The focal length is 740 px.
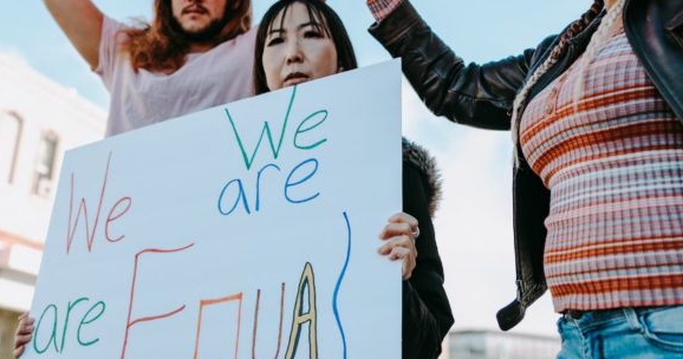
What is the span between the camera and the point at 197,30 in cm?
205

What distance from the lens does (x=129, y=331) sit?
60.3 inches

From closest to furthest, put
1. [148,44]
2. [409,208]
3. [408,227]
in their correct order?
[408,227], [409,208], [148,44]

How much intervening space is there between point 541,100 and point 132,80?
118 cm

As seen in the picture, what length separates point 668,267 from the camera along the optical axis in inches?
43.7

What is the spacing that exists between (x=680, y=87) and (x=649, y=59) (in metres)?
0.08

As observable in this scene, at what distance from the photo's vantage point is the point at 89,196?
179 cm

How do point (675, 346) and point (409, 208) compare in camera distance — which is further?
point (409, 208)

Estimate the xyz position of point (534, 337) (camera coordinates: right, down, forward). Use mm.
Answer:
(13297, 10877, 51936)

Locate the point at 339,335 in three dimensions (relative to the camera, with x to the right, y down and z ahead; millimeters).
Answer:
(-4, 268, 1273)

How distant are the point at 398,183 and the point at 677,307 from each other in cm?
50

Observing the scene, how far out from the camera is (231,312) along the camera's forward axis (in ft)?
4.65

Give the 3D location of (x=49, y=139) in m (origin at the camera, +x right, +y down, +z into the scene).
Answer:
(-6.43, -0.87, 15.94)

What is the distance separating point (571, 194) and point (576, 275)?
0.14m

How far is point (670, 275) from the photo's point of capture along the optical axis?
1106 mm

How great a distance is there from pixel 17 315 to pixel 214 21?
14763mm

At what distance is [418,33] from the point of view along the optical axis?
176 cm

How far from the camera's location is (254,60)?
6.24ft

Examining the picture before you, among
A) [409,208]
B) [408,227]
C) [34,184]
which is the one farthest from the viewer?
[34,184]

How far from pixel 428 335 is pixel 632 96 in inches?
23.6

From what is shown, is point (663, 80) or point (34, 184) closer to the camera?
point (663, 80)

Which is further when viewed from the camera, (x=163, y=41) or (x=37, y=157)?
(x=37, y=157)

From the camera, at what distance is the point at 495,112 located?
1.68 meters
